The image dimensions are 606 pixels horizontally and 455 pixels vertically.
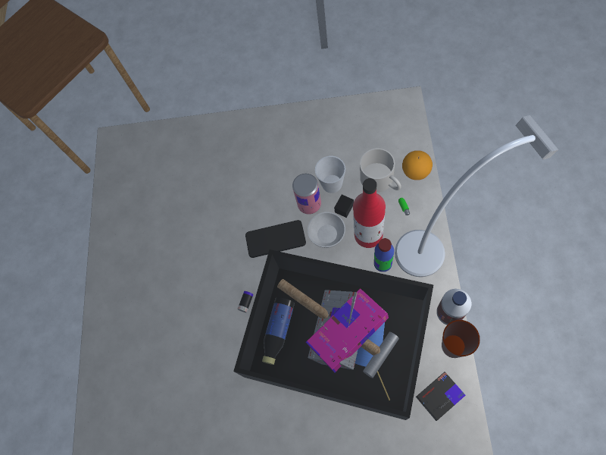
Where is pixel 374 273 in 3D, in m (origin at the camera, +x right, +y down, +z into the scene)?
(0.169, 0.108, 1.268)

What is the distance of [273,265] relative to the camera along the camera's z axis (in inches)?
53.27

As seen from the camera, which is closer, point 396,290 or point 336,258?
point 396,290

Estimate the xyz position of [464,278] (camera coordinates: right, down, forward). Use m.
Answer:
(0.600, 0.190, 1.993)

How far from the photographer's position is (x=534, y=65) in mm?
2303

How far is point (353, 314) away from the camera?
1.23m

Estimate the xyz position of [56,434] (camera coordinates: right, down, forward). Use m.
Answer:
(-0.890, 0.745, 1.938)

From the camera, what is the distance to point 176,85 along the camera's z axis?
2463mm

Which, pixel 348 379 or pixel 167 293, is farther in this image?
pixel 167 293

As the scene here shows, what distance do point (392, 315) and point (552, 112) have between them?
4.495 ft

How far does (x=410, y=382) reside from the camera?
1.18 m

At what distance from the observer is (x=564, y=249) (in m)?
2.00

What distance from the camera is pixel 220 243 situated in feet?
4.82

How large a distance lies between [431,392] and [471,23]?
181.5 cm

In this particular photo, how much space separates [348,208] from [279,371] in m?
0.46

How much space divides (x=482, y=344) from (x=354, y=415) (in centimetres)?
81.4

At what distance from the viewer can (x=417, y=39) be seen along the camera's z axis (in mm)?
2418

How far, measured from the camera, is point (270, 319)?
1333mm

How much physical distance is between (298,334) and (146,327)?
0.40m

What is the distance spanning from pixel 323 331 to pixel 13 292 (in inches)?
60.42

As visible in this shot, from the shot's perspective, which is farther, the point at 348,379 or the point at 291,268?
the point at 291,268
